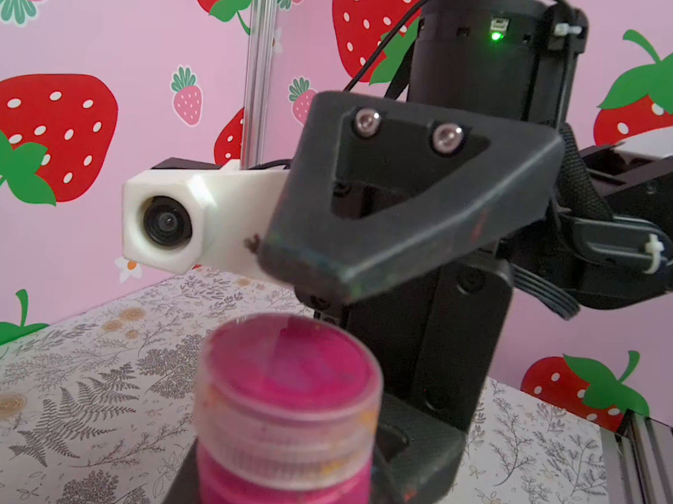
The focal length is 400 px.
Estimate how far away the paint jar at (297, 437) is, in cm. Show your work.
Actual size ≈ 3.1 cm
Opposite edges: (198, 437), (373, 437)
Size in pixels = 373 − 198 = 175 px
Distance from the camera = focal length × actual size / size in pixels = 400 × 3.1 / 175 = 7.1 cm
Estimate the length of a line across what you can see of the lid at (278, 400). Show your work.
Actual size ≈ 3.3 cm
Opposite edges: (195, 388), (378, 416)
Size in pixels = √((378 − 195)² + (416 − 388)²) = 185 px
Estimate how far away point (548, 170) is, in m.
0.10
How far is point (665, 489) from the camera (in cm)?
47.4
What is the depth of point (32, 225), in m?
0.57
